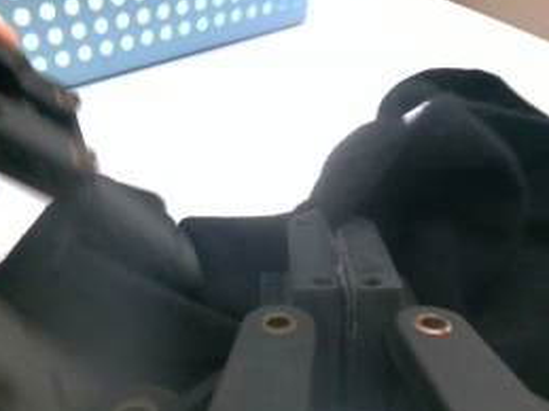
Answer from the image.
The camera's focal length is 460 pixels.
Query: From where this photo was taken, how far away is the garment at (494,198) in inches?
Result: roughly 5.5 in
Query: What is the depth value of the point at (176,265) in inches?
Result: roughly 5.6 in
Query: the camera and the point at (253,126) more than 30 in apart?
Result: no
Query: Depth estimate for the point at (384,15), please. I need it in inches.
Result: roughly 17.0 in
